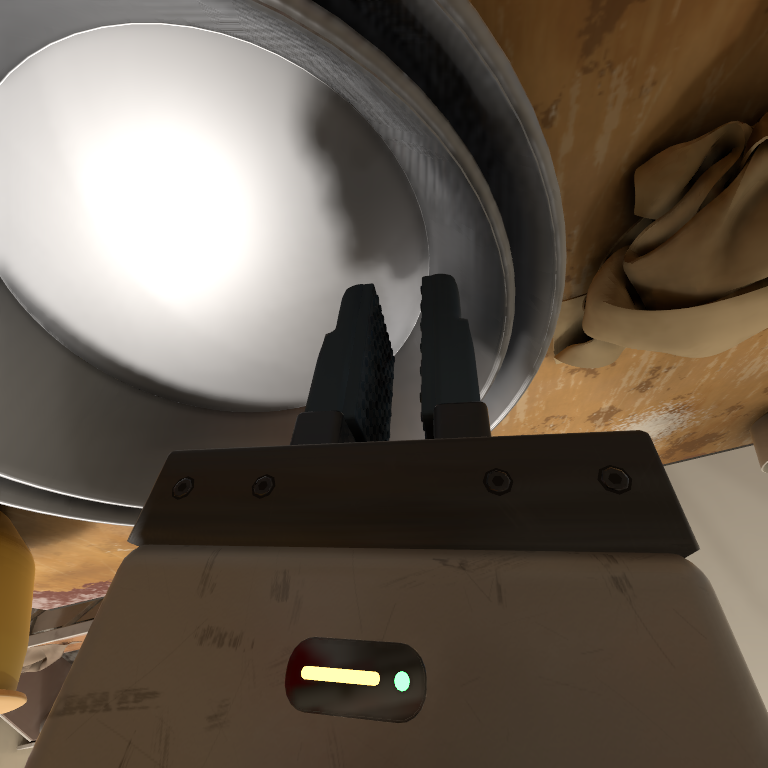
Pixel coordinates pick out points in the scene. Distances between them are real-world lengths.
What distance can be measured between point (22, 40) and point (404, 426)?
0.171 m

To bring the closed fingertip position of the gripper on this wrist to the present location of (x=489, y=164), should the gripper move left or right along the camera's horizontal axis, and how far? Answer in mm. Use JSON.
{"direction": "right", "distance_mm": 20}

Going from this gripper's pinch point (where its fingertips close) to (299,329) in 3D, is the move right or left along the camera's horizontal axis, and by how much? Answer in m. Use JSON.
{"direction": "left", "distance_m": 0.049}

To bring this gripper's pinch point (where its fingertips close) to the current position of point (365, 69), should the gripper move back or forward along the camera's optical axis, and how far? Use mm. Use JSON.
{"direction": "back", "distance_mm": 65}

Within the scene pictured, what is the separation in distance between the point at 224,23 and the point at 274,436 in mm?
171

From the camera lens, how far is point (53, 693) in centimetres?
114.9

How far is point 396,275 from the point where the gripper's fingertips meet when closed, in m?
0.040

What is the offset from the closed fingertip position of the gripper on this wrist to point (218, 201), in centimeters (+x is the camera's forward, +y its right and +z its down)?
(-0.3, -6.6, -4.2)

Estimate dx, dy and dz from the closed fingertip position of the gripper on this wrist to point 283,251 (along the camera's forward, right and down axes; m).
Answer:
(0.014, -0.048, -0.031)

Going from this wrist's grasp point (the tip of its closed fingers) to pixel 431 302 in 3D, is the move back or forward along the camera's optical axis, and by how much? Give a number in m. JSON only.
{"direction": "back", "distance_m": 0.025}

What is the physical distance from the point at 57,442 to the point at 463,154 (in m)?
0.186

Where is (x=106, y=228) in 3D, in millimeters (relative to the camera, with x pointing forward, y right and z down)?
(127, -97, -54)

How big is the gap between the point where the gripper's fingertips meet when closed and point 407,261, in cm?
4.0

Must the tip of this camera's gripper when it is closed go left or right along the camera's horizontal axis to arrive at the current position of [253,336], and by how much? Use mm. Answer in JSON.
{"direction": "left", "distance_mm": 70}

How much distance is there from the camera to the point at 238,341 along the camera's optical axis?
0.173 metres

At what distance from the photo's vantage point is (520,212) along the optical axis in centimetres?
9.9

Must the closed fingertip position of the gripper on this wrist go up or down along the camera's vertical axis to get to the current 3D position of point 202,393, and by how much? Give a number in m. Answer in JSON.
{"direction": "down", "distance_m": 0.027}

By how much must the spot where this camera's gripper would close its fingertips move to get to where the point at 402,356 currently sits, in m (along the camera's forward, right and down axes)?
(0.062, 0.002, 0.007)

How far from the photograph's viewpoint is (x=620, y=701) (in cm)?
4.2

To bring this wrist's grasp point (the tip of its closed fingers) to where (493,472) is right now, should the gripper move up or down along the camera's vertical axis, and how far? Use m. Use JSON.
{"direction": "down", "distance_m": 0.037}
